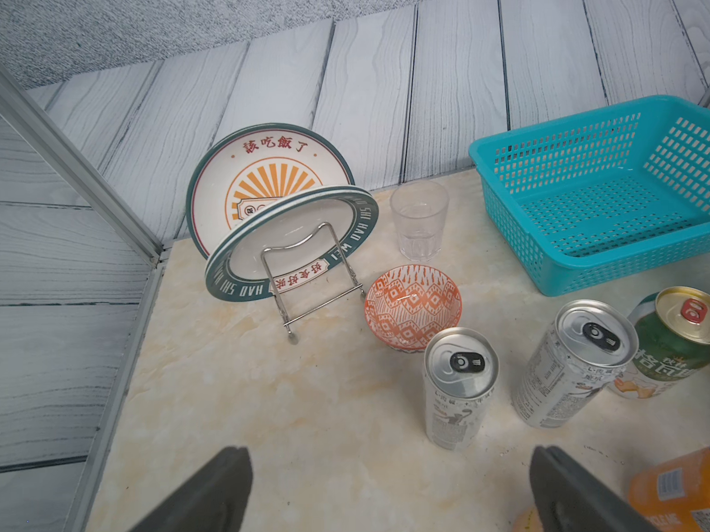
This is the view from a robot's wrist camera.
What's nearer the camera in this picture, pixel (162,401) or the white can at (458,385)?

Looks like the white can at (458,385).

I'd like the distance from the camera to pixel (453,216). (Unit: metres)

Its depth is about 0.508 metres.

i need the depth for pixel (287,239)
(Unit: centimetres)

I'd estimate 34.4 centimetres.

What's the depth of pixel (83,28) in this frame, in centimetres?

It's about 41.3 centimetres away.

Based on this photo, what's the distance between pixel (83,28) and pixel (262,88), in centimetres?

About 20.2 centimetres apart.

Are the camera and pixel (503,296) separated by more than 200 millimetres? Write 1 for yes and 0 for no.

1

